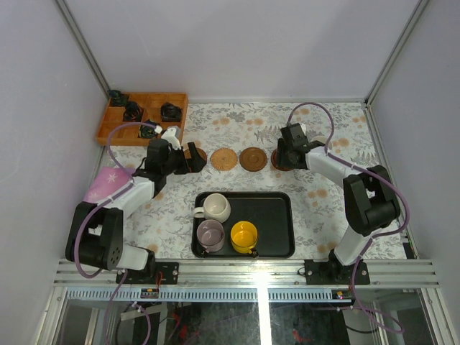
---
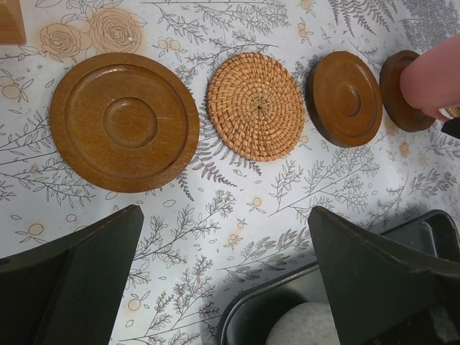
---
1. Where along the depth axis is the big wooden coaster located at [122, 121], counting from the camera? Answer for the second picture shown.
21.6 centimetres
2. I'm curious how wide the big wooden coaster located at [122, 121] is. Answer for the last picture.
10.7 centimetres
